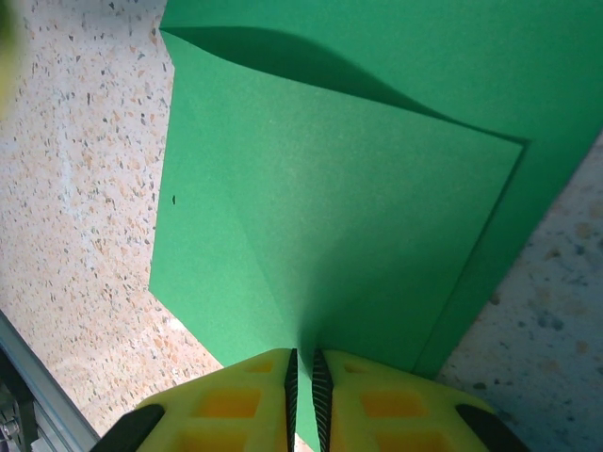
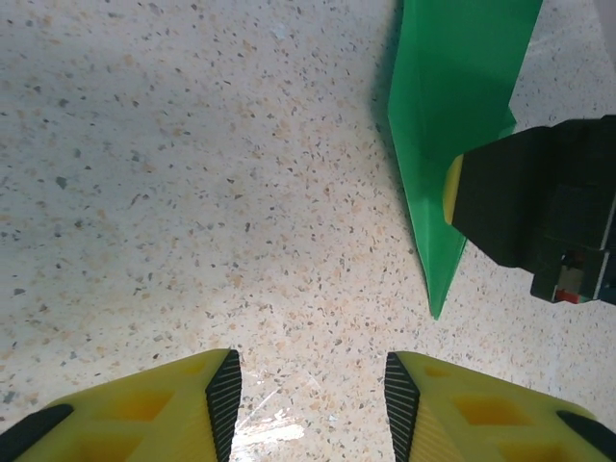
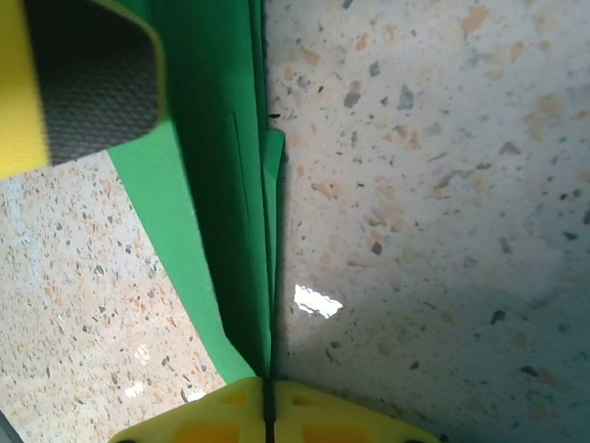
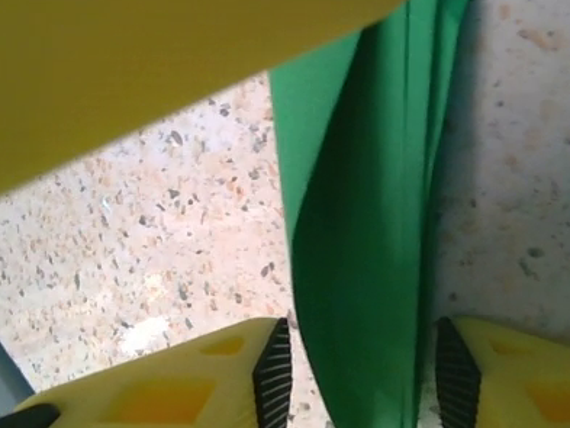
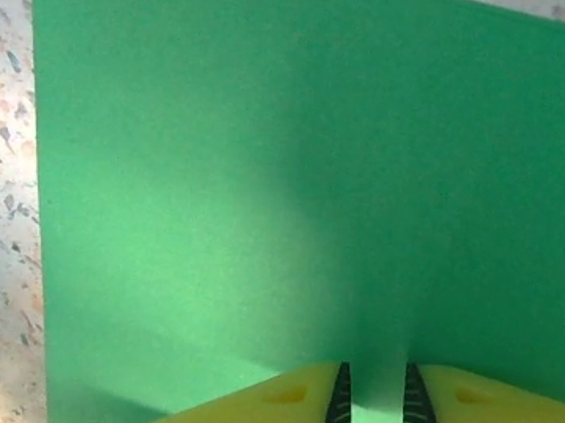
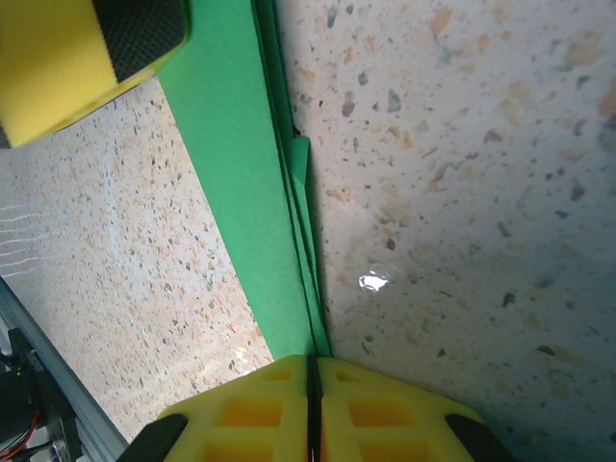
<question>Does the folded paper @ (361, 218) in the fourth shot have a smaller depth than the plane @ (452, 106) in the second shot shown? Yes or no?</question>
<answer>yes</answer>
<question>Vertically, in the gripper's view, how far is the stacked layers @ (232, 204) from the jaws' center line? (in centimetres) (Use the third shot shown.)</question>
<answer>4.3 up</answer>
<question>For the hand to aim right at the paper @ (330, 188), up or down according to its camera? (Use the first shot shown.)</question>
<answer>up</answer>
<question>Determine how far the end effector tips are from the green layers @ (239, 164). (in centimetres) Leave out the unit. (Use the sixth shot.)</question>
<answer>5.6</answer>
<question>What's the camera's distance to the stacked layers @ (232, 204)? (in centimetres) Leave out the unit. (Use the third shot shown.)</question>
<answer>8.4</answer>
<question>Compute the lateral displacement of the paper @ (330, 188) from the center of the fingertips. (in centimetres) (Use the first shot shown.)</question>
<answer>0.4 right</answer>
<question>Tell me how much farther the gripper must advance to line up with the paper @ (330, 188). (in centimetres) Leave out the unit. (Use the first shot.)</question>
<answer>0.7</answer>
